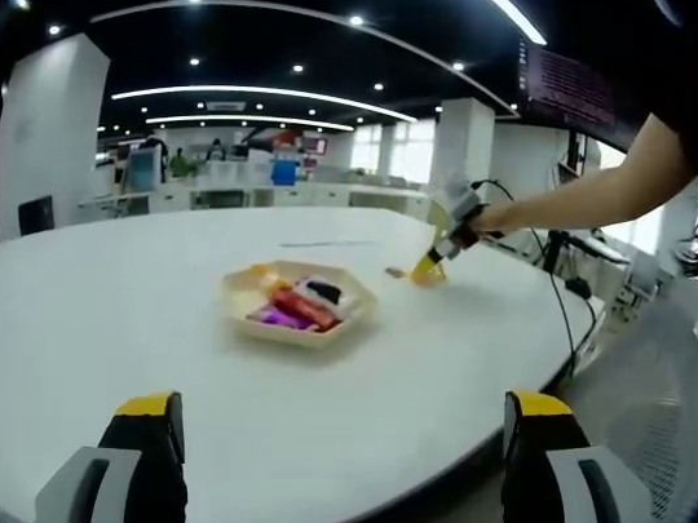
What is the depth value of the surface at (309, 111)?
5105 mm
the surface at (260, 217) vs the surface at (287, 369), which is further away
The surface at (260, 217)
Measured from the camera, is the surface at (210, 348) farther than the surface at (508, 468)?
Yes
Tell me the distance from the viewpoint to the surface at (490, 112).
3543 mm
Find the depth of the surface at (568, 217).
326 mm
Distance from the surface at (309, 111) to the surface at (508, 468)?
6057 mm
